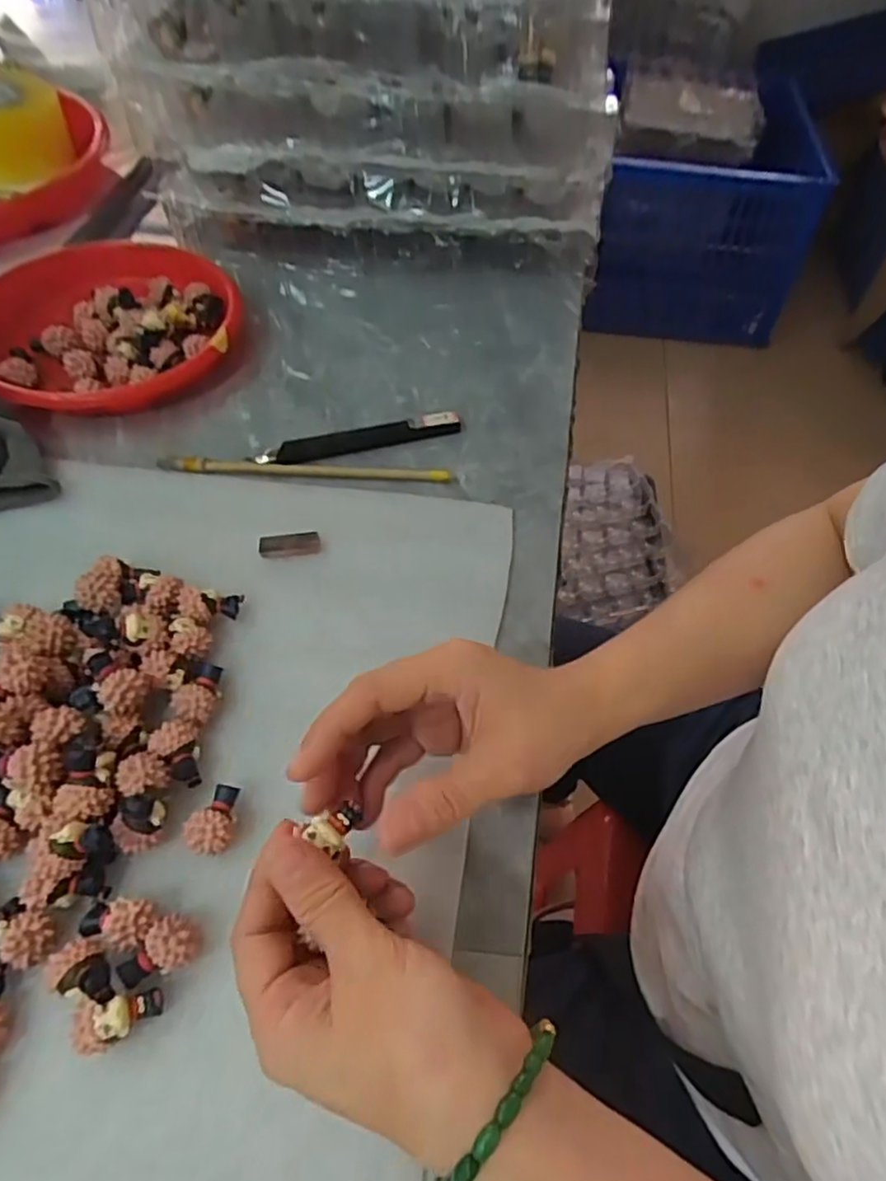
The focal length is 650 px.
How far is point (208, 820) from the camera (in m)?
0.284
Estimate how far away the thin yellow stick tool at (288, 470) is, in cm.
41.9
